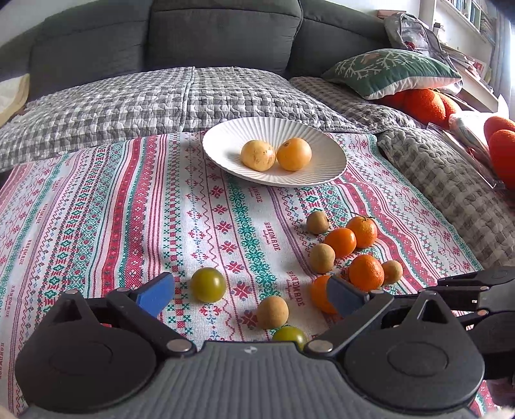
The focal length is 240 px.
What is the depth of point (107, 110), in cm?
37.0
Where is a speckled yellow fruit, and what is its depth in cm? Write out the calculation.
Position in the image: (258, 154)
Edge pixels: (241, 149), (275, 160)
Span in the image = sqrt((275 - 241)^2 + (160 - 149)^2) = 36 px
Real span ≈ 4.8 cm
Distance = focal length * real span / span in the image = 240 * 4.8 / 36 = 32.0 cm
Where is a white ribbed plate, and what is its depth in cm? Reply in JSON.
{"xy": [222, 143], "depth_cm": 34.6}
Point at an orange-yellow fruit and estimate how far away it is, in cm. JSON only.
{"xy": [294, 153], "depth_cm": 32.1}
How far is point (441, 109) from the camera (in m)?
0.472
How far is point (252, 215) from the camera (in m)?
0.280
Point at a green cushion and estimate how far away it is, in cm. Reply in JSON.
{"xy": [378, 73], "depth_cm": 48.3}
